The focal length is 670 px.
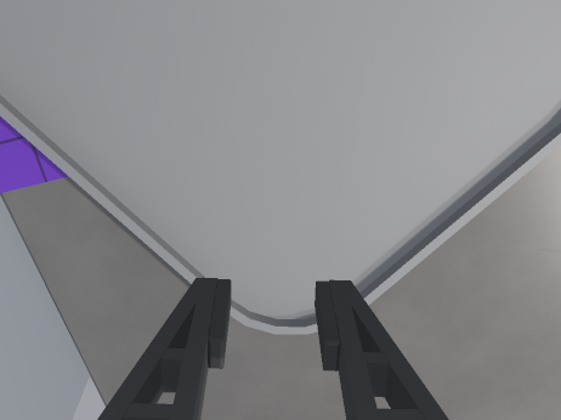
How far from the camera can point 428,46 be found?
35.0 cm

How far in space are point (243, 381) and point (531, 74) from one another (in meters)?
0.244

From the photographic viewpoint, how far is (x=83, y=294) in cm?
39.2

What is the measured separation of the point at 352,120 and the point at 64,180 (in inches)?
6.39

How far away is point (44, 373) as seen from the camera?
105.6 cm

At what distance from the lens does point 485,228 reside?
389mm

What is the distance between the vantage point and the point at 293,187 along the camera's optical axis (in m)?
0.372

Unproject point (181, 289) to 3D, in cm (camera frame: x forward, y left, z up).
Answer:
(39.4, 5.9, -4.7)

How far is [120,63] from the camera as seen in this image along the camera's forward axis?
346 millimetres

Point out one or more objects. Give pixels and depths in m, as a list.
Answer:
- tray (272, 68): 0.350 m

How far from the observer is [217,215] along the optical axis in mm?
376

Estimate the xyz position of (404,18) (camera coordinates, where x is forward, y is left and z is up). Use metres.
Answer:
(0.345, -0.063, 0.097)

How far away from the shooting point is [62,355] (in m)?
1.140

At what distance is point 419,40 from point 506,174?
0.088 meters
